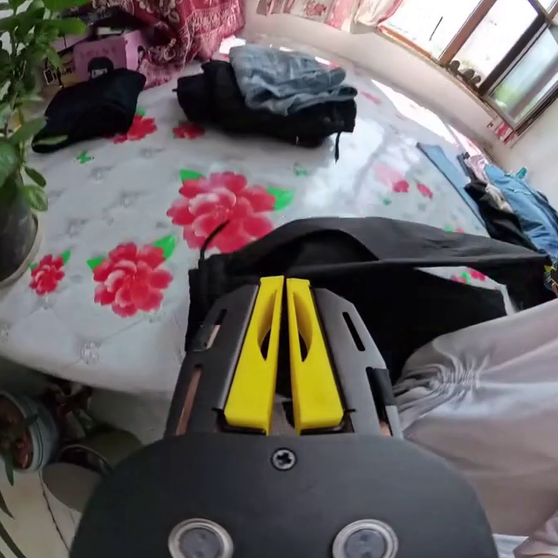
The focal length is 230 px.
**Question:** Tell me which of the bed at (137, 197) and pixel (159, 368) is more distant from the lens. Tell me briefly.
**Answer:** Probably the bed at (137, 197).

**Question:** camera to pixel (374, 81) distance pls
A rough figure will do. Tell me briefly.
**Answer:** Roughly 127cm from the viewpoint.

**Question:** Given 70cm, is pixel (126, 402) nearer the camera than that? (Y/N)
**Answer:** N

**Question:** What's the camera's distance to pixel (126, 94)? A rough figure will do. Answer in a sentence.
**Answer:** The depth is 40cm.

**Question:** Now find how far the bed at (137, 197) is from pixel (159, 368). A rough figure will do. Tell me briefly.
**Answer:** Best guess: 32cm.

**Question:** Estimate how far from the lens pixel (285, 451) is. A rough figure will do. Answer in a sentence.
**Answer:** Its depth is about 5cm.

